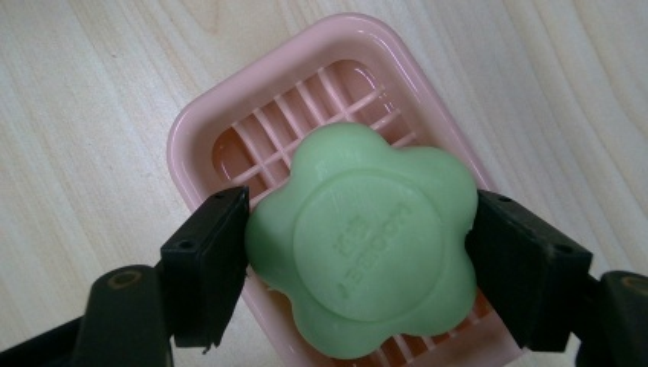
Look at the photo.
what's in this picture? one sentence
Two black gripper fingers hold a green flower-shaped soap over a pink soap dish with a grid bottom, on a light wood-grain surface.

Can you tell how far the spot at 402,113 is from the camera, in cm? Round it.
11 centimetres

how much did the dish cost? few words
Can't tell from the photo

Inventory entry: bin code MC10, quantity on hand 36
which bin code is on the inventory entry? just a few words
Bin code MC10

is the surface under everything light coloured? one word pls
Yes

